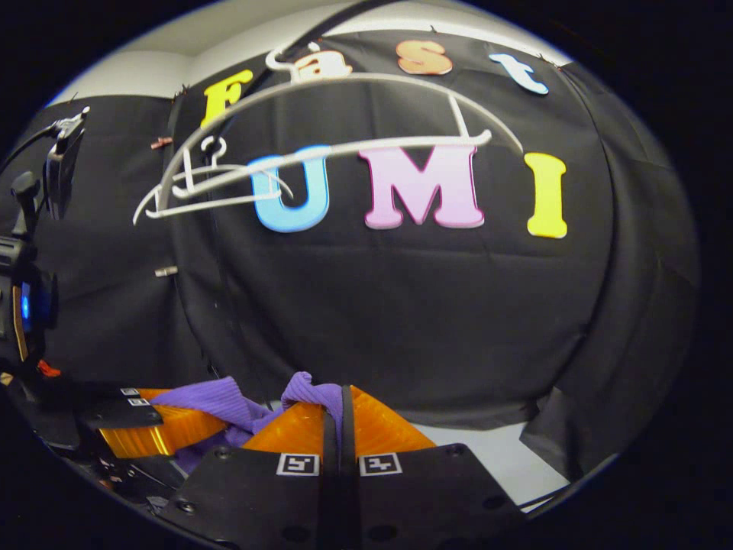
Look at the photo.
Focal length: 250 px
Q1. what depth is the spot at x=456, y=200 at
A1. About 24.1 inches

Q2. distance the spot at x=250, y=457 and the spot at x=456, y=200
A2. About 27.4 inches

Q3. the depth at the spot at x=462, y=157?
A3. About 22.8 inches

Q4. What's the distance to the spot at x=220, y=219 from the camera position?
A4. About 30.1 inches

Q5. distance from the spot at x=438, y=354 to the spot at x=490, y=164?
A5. About 26.8 inches

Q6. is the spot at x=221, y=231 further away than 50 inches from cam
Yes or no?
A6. No

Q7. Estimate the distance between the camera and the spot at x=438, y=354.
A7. About 29.5 inches

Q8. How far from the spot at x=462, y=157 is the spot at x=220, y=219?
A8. About 33.2 inches

